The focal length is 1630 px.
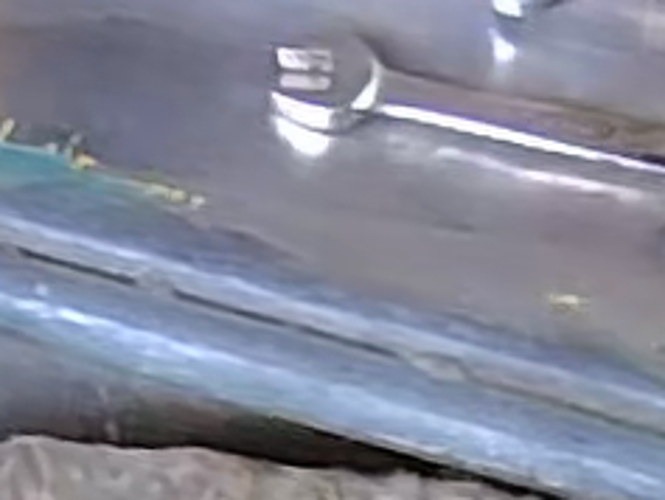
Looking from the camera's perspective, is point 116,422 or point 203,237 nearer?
point 203,237

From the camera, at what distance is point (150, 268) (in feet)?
1.13

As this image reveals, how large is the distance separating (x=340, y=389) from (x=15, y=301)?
2.81 inches

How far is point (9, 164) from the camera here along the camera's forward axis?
35.6 cm

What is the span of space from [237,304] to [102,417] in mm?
59

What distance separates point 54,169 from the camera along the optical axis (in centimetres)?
35.6

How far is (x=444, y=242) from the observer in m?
0.35

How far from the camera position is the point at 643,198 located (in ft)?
1.15

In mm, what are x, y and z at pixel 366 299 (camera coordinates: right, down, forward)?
(7, 10, 336)

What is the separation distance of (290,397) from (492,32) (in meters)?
0.11

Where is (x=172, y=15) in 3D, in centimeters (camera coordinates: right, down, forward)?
(-3.9, -5.7, 39.4)

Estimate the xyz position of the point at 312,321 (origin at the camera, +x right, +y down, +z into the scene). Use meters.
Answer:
(-0.004, 0.015, 0.336)

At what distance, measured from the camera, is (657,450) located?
1.011ft

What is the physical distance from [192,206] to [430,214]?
5.1 centimetres

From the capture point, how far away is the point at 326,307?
336mm

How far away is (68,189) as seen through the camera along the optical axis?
13.88 inches

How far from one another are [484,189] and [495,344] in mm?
47

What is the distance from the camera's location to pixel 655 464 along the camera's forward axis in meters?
0.31

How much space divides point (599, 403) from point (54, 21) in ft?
0.55
